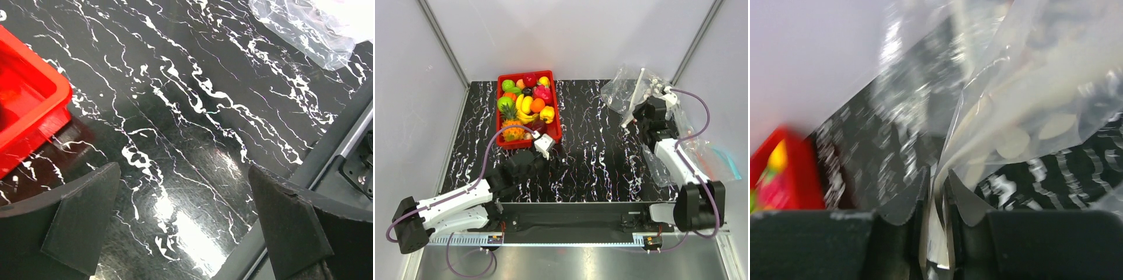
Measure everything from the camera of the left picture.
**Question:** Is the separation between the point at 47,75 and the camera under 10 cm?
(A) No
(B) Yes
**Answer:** (A) No

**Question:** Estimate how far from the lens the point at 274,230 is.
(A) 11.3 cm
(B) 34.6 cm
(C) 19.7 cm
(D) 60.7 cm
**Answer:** (A) 11.3 cm

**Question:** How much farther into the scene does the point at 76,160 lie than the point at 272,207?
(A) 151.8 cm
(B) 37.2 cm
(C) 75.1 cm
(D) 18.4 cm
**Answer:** (D) 18.4 cm

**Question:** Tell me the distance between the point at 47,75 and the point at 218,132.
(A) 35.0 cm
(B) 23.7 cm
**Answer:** (B) 23.7 cm

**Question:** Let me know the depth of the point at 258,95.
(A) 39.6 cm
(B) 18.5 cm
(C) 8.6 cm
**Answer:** (A) 39.6 cm

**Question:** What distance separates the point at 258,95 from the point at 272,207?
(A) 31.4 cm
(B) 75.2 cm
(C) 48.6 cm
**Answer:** (A) 31.4 cm

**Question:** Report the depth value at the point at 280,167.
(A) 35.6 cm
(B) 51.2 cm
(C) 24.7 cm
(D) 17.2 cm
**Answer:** (A) 35.6 cm

